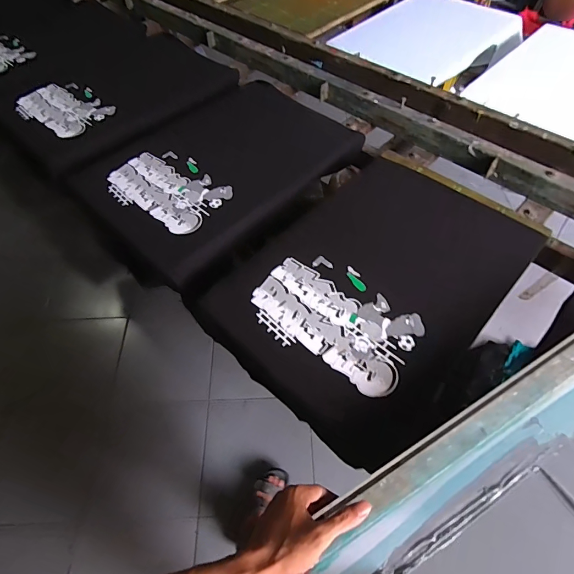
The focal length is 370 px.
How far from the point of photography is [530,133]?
0.91m

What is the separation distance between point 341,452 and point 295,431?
0.95 meters

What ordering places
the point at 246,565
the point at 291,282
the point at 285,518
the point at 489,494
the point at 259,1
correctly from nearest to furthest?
the point at 246,565, the point at 285,518, the point at 489,494, the point at 291,282, the point at 259,1

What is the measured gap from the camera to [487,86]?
1.14 m

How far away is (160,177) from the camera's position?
2.888 feet

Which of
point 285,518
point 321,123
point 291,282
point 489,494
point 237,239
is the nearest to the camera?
point 285,518

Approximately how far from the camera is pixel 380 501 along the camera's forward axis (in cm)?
43.7

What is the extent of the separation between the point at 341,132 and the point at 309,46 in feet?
1.46

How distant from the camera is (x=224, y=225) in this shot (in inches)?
31.01

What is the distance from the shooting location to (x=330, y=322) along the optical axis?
64.0 centimetres

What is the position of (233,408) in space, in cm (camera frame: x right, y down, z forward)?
(-22.2, 51.0, 155.0)

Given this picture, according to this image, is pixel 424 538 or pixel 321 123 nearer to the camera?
pixel 424 538

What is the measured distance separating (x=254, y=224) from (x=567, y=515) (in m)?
0.68

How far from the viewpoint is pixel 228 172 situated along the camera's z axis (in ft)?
2.94

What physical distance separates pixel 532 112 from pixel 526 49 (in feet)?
1.30

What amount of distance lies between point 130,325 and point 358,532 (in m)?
1.56

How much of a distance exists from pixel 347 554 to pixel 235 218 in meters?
0.61

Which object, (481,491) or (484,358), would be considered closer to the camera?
(481,491)

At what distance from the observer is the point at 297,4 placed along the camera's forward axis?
1588 mm

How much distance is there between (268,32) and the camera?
1.28 m

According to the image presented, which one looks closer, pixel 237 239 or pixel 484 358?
pixel 237 239

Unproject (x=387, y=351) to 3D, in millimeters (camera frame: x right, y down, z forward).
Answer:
(165, 106, 609)

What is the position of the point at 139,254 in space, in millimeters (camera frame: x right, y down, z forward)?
(-326, -72, 819)
